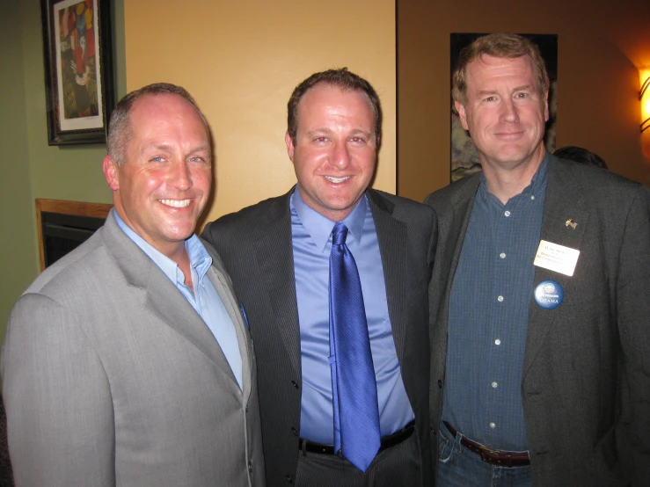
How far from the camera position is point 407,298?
178 cm

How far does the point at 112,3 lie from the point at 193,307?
7.06ft

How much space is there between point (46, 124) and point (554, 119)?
16.8 feet

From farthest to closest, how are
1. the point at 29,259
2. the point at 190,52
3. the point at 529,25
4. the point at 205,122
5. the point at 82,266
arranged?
the point at 529,25
the point at 29,259
the point at 190,52
the point at 205,122
the point at 82,266

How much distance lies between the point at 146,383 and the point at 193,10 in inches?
76.8

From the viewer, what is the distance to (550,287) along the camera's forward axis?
5.27 feet

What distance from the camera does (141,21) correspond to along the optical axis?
2.26m

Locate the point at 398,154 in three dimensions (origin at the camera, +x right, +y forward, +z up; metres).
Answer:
(0.81, 4.77, 0.98)

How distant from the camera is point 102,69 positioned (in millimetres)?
2592

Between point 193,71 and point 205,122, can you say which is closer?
point 205,122

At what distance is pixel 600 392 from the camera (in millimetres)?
1608

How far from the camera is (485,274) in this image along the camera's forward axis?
5.76ft

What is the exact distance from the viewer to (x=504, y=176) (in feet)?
5.92

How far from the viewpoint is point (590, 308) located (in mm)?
1591

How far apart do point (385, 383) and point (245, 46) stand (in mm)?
1828

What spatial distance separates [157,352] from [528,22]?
5424mm

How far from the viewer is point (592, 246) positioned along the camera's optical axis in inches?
63.4

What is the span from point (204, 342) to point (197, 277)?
0.96 feet

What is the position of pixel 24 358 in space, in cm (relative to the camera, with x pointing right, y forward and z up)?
(-68, 99, -26)

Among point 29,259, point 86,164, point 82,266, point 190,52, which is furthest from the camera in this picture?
point 29,259

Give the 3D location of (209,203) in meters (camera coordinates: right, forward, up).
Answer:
(-0.64, 2.42, 0.22)

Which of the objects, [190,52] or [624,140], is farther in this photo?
[624,140]

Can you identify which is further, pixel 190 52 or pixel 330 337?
pixel 190 52
